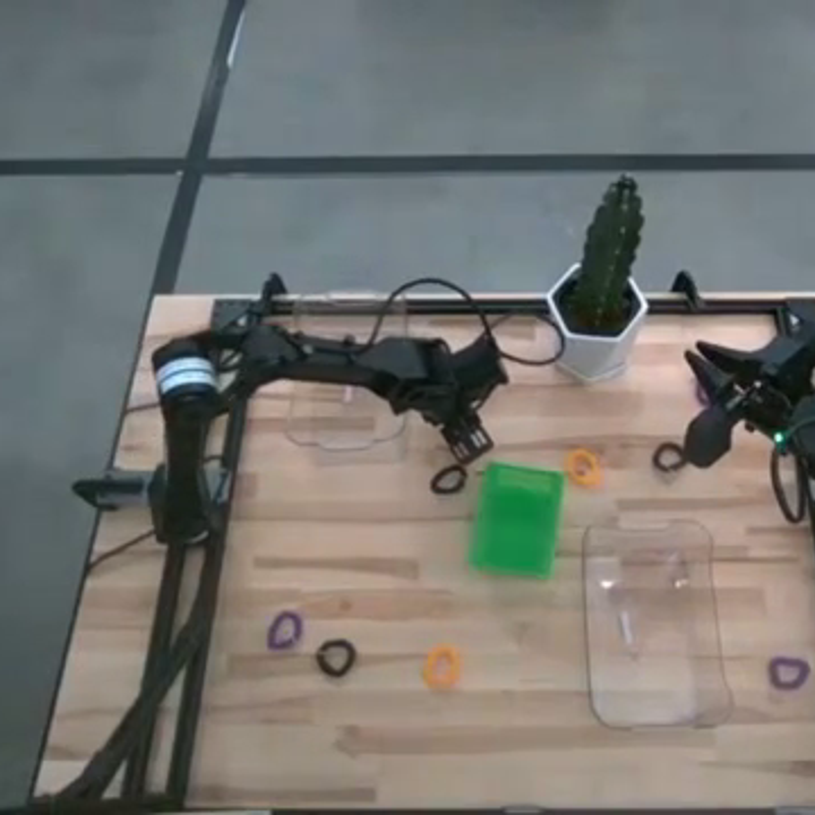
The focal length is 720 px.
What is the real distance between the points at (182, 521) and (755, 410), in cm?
70.2
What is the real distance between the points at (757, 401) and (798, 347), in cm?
6.1
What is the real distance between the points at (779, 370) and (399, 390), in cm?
42.3
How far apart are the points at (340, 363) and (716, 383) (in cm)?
39.8
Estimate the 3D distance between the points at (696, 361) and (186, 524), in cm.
66.3
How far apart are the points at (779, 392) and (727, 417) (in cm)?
6.0
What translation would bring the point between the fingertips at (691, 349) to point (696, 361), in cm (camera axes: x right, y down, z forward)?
-0.1, 1.3, -2.0
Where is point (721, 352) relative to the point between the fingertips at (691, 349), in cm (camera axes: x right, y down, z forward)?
2.6, 0.4, -1.9
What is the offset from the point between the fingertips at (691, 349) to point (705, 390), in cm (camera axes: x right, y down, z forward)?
0.9, 4.4, -1.8
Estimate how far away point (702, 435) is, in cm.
68.3
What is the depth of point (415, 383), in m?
0.853
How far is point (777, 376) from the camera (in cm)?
65.2
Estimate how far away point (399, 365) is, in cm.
84.5
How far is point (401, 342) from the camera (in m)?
0.868
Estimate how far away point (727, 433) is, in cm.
70.2
